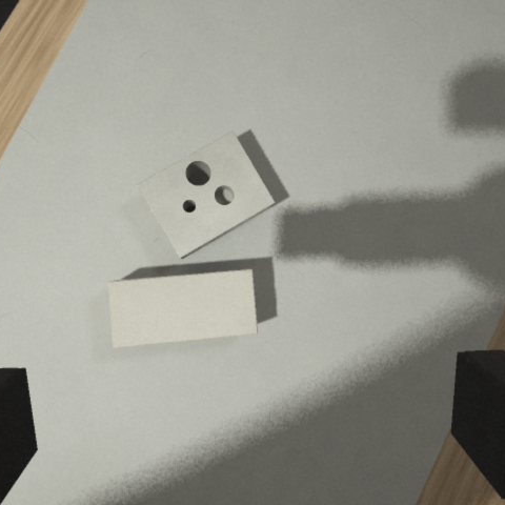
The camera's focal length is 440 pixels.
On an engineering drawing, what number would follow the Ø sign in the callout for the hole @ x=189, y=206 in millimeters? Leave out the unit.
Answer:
9
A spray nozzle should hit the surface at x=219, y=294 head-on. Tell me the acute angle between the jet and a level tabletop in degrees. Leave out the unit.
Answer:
90
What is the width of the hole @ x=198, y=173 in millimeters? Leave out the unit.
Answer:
18
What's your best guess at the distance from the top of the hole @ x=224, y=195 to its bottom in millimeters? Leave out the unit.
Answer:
16
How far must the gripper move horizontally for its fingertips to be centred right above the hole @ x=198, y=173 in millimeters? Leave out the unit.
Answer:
100
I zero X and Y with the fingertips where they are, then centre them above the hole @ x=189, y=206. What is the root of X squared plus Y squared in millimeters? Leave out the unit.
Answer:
79
